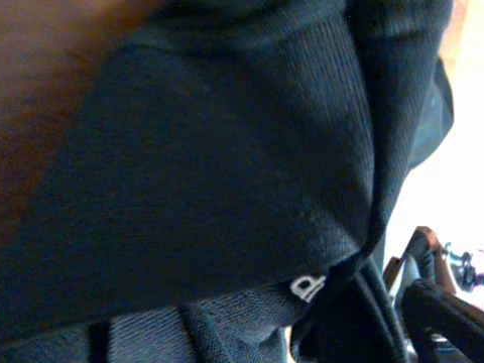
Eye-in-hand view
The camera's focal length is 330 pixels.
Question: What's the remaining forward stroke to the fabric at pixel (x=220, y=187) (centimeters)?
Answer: 0.6

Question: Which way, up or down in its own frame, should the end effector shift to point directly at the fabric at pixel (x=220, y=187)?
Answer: up

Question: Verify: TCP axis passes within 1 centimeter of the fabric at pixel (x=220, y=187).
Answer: no

